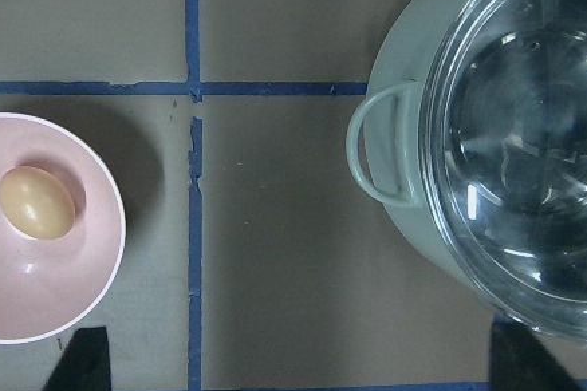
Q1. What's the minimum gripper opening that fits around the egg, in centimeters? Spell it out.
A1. Six centimetres.

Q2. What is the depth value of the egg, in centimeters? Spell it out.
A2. Forty-two centimetres.

